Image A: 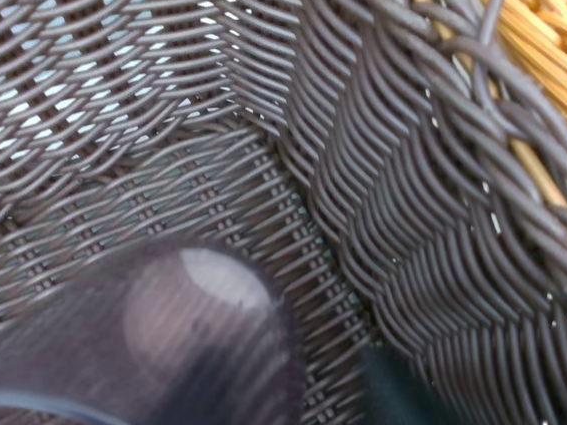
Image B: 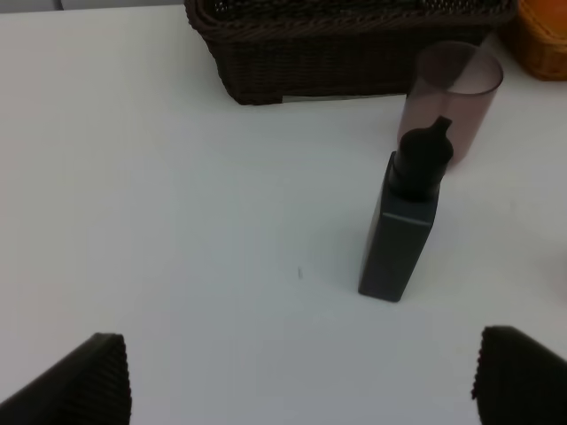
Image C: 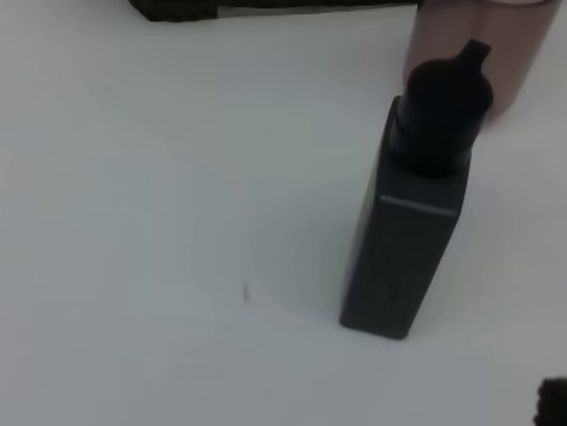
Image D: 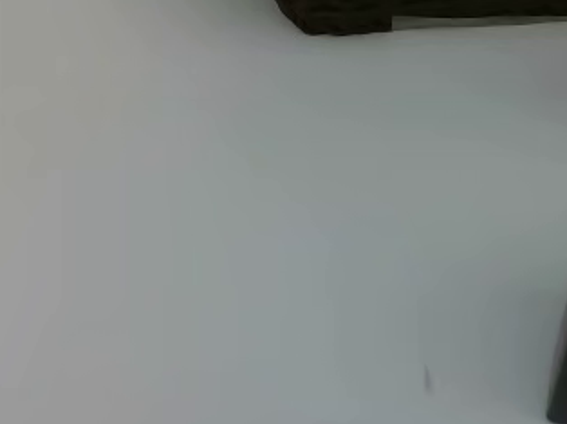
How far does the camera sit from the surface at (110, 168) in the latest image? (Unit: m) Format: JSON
{"value_m": 0.490}
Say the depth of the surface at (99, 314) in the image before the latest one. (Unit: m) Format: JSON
{"value_m": 0.408}
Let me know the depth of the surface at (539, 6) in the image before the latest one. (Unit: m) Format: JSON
{"value_m": 0.426}
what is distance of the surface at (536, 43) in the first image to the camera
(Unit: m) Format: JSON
{"value_m": 0.140}
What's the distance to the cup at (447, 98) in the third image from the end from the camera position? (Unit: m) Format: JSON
{"value_m": 0.424}
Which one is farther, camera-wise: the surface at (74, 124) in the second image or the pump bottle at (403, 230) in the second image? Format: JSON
{"value": "surface at (74, 124) in the second image"}
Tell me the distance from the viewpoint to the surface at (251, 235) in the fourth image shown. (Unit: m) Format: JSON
{"value_m": 0.464}
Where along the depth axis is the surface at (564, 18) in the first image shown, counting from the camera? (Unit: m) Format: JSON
{"value_m": 0.140}
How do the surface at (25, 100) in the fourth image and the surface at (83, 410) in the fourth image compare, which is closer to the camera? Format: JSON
{"value": "surface at (83, 410) in the fourth image"}
